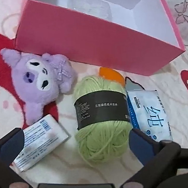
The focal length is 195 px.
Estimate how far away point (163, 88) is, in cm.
39.3
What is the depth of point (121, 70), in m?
0.37
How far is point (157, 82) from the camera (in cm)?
39.5
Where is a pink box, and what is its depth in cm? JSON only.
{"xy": [99, 39], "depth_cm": 27.7}
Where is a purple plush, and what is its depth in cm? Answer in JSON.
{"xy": [41, 78], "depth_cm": 25.2}
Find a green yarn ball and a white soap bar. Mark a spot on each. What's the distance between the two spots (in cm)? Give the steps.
Green yarn ball: at (101, 118), depth ~ 22.9 cm
White soap bar: at (41, 142), depth ~ 23.0 cm
Offset in the image plane ~ 7.9 cm
Depth offset = 23.0 - 22.9 = 0.1 cm
Total distance = sqrt(offset in the image plane**2 + depth offset**2) = sqrt(7.9**2 + 0.1**2) = 7.9 cm
